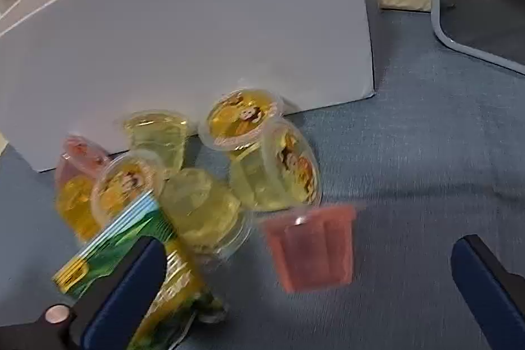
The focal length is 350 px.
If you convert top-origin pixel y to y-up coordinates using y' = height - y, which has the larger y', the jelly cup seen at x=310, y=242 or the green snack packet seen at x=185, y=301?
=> The jelly cup.
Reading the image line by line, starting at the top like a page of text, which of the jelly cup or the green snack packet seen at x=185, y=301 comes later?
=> The green snack packet.
